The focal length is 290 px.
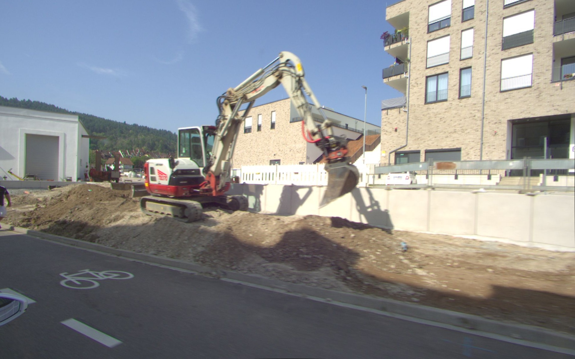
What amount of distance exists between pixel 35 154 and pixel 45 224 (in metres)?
21.2

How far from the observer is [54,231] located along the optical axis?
9.37m

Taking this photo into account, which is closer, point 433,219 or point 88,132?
point 433,219

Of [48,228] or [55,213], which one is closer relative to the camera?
[48,228]

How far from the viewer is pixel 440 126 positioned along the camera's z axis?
25658 millimetres

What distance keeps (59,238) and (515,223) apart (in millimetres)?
11670

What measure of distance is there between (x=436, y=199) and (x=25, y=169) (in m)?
31.9

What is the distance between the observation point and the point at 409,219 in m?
7.52

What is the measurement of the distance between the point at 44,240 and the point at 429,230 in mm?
10452

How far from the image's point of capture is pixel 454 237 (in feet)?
22.5

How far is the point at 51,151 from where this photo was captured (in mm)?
26536

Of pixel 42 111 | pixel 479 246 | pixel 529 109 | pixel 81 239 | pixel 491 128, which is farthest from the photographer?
pixel 42 111

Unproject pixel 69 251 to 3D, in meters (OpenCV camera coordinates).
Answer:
(-5.28, 1.54, 7.11)

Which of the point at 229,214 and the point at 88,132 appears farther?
the point at 88,132

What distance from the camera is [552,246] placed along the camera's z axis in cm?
605

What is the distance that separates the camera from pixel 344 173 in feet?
19.9

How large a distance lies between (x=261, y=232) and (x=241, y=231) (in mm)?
478

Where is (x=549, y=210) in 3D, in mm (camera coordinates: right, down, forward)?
(5455, 520, 6130)

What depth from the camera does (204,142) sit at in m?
8.58

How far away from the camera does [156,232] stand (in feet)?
23.8

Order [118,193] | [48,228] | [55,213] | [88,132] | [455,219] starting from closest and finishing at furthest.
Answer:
[455,219] < [48,228] < [55,213] < [118,193] < [88,132]

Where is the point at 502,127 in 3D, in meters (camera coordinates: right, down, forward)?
(16.40, -4.19, 22.45)

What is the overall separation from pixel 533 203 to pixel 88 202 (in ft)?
45.6
